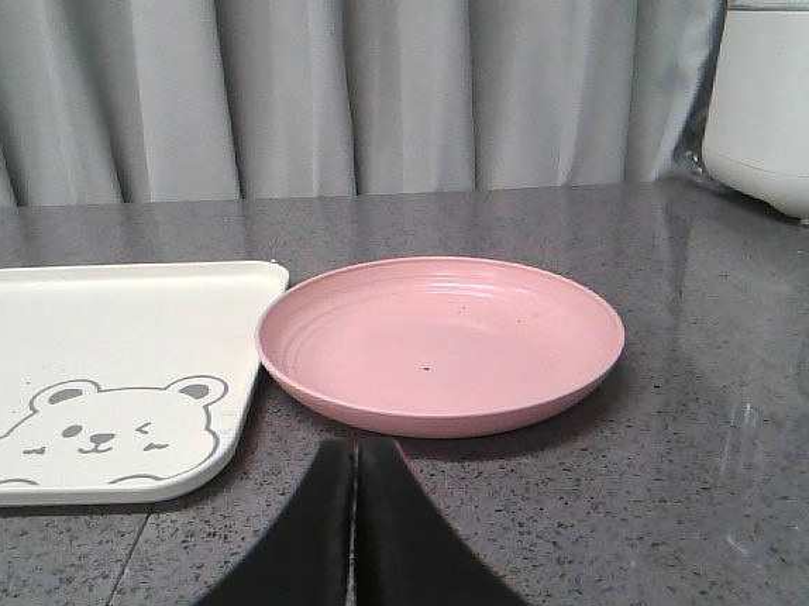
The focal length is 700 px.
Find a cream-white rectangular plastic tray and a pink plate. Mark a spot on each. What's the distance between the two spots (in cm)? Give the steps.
Cream-white rectangular plastic tray: pixel (93, 384), depth ≈ 38.7 cm
Pink plate: pixel (400, 345), depth ≈ 40.6 cm
Offset in the image plane ≈ 17.2 cm
Depth offset = 40.6 − 38.7 = 1.9 cm
Distance = √(offset in the image plane² + depth offset²) = √(17.2² + 1.9²) = 17.3 cm
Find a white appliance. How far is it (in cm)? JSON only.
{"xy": [757, 127], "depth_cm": 58.3}
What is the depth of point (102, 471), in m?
0.314
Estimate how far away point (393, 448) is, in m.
0.113
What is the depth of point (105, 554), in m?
0.272
